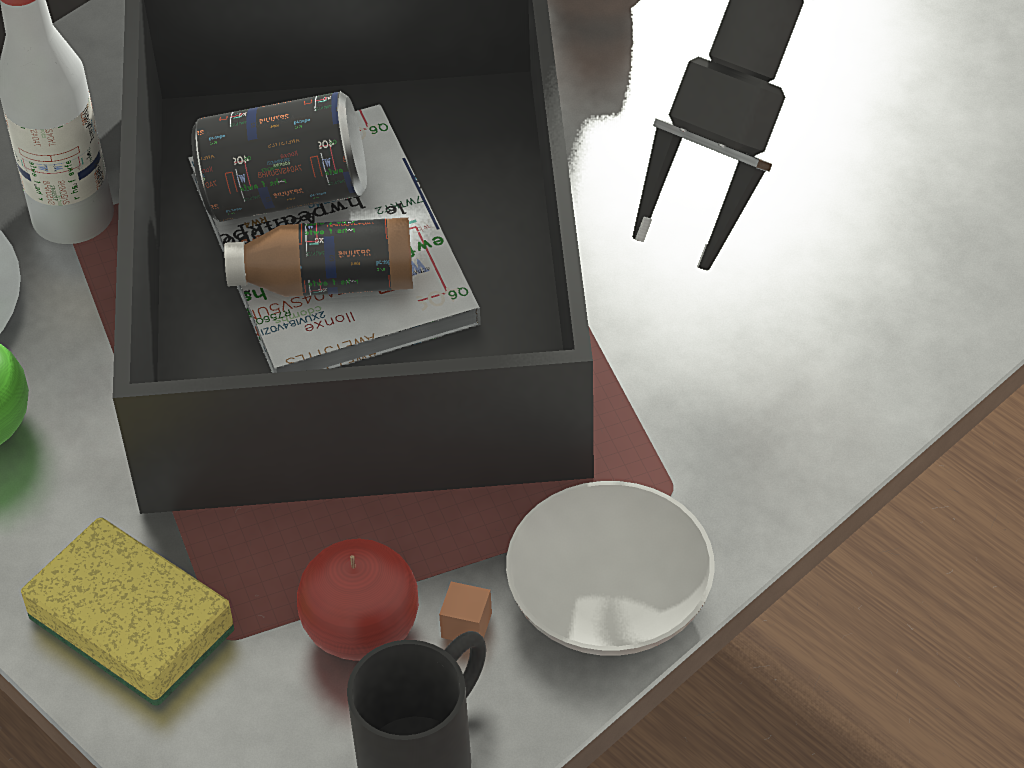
Input: closer one? the spot at pixel (875, 694) / the bowl seen at (610, 567)
[1] the bowl seen at (610, 567)
[2] the spot at pixel (875, 694)
Output: 1
Input: So how far away from us is the sponge seen at (128, 610) in this picture?
[1] 10.9 ft
[2] 2.5 ft
[3] 1.2 ft
[4] 5.2 ft
Output: 4
Input: Could you estimate how far the can seen at (279, 157) is from the camera?
[1] 5.8 ft
[2] 14.4 ft
[3] 9.1 ft
[4] 3.6 ft
Output: 1
Input: What is the distance between the camera and the bottle seen at (325, 258)?
[1] 3.7 ft
[2] 5.7 ft
Output: 2
Input: In this photo, does the spot at pixel (806, 258) lie less than 11 ft from the point the shot was taken from?
[1] Yes
[2] No
Output: 1
Input: How long would a straight line from the can seen at (279, 157) to the bowl seen at (610, 567) be?
[1] 11.0 ft
[2] 1.2 ft
[3] 2.5 ft
[4] 5.3 ft
Output: 2
